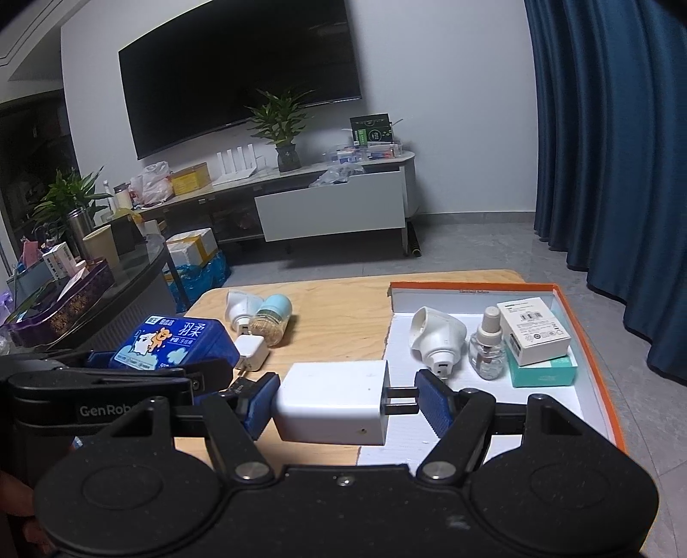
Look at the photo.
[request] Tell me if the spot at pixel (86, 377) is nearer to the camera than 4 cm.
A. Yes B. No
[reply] B. No
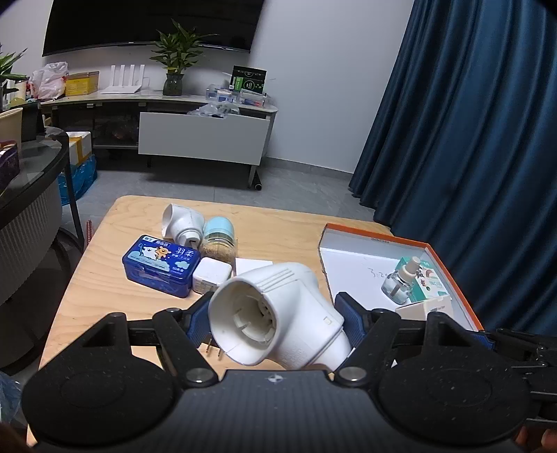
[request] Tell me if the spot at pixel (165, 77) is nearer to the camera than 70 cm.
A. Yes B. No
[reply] B. No
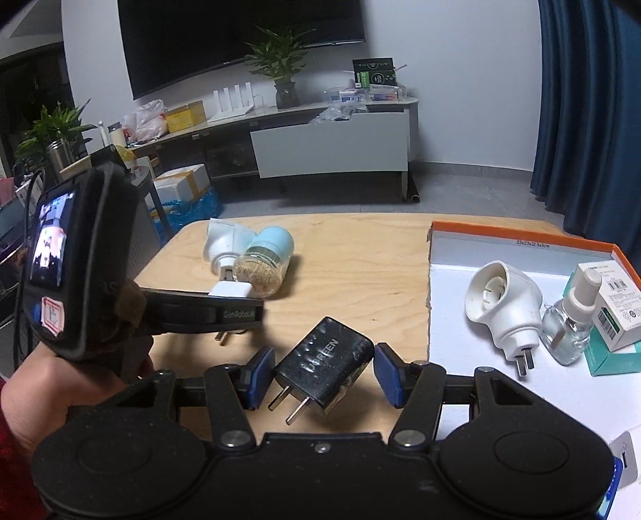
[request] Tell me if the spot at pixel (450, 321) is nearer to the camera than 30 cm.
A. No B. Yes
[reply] B. Yes
